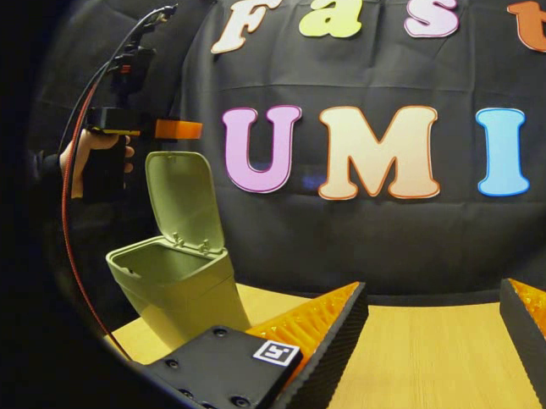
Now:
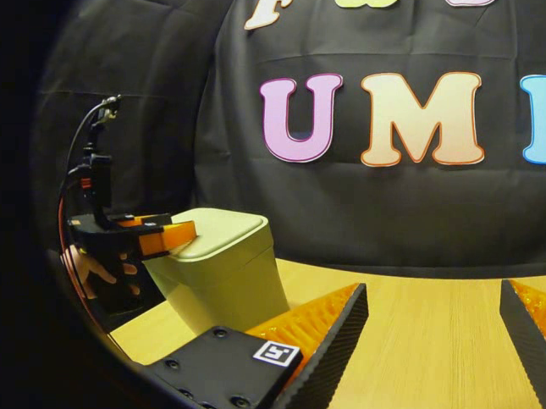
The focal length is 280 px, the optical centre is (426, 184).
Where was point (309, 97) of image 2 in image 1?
[269, 128]
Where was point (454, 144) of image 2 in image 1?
[409, 178]
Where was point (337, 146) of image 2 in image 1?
[296, 177]
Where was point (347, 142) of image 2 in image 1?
[306, 174]
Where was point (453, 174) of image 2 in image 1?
[409, 207]
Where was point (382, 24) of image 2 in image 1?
[343, 54]
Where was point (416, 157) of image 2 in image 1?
[373, 190]
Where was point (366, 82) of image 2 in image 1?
[324, 115]
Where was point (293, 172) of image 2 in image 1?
[254, 202]
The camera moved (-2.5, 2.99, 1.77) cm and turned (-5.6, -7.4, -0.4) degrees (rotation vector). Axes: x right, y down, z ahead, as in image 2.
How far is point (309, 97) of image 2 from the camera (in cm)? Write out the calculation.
Match in image 1: (269, 128)
Lens distortion: too large to triangulate
Estimated depth ≈ 80.8 cm
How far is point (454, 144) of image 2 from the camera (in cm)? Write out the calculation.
Match in image 1: (409, 178)
Lens distortion: too large to triangulate
Estimated depth ≈ 81.9 cm
